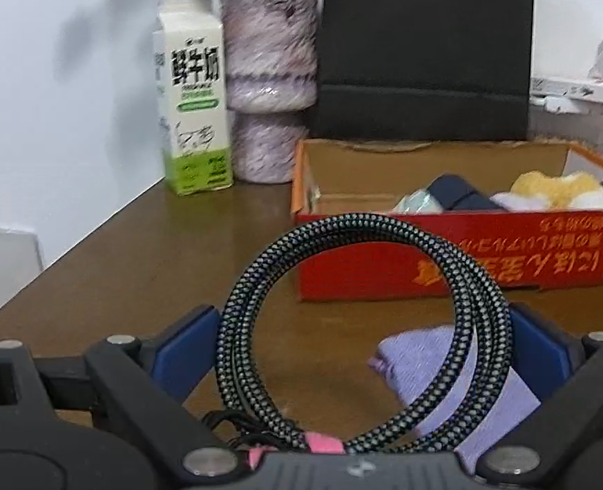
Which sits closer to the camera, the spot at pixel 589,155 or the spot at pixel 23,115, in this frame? the spot at pixel 589,155
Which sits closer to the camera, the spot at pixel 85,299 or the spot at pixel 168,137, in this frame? the spot at pixel 85,299
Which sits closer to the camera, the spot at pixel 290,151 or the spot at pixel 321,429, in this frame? the spot at pixel 321,429
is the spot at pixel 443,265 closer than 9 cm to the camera no
